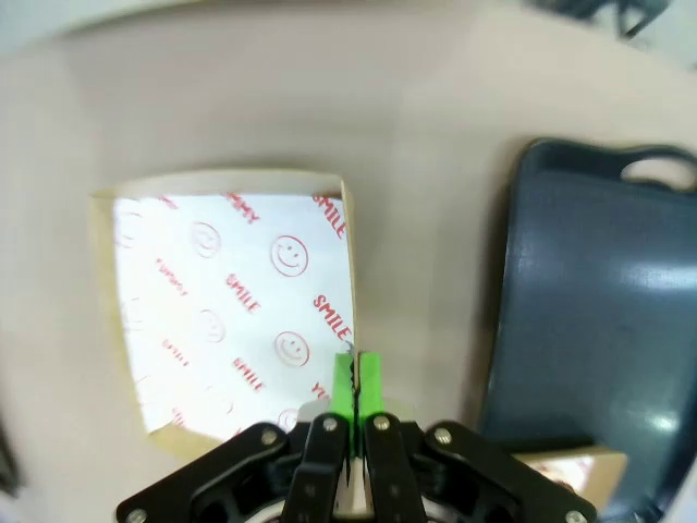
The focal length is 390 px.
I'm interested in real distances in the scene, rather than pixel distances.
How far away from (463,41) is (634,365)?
0.956 feet

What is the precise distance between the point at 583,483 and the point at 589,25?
375 millimetres

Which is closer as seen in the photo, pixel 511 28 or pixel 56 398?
pixel 511 28

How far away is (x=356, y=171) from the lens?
0.249 metres

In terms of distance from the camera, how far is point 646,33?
22.0cm

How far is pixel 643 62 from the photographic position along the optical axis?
225mm

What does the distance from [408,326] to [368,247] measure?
6.1 centimetres

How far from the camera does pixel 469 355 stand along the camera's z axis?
0.274m

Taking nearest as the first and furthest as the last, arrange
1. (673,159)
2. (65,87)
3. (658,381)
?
(673,159) < (65,87) < (658,381)

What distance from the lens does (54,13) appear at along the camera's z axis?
0.219 metres

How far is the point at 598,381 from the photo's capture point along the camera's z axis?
0.888 ft

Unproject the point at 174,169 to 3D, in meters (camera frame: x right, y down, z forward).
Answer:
(-0.121, -0.070, 0.249)

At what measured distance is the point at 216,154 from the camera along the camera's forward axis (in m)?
0.247

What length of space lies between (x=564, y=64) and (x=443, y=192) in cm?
13.9

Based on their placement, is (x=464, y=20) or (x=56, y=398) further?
(x=56, y=398)

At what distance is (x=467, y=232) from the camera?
0.256 metres

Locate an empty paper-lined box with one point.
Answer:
(234, 327)

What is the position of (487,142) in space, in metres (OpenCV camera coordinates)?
(0.092, -0.086, 0.244)
